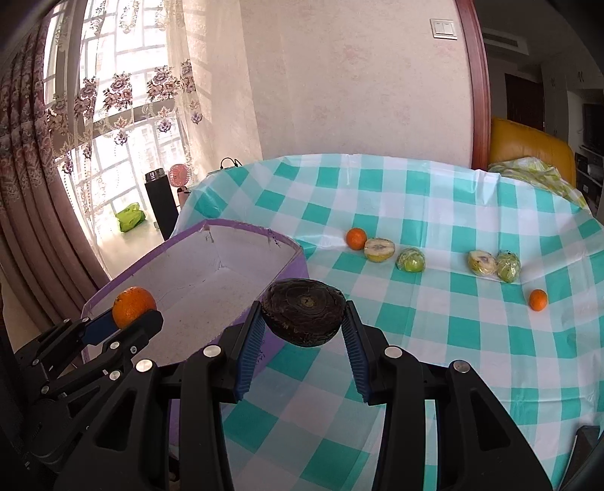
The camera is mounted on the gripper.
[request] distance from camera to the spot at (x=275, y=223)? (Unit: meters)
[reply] Its depth is about 0.506 meters.
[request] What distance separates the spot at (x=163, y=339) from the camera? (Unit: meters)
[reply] I'd estimate 0.332 meters.
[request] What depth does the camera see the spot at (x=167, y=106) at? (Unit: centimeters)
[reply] Looks like 81.7 centimeters.
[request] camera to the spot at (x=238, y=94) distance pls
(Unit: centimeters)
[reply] 77.1 centimeters, roughly.
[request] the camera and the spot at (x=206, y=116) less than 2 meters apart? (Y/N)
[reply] Y
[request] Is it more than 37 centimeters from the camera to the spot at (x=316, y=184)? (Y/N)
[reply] Y
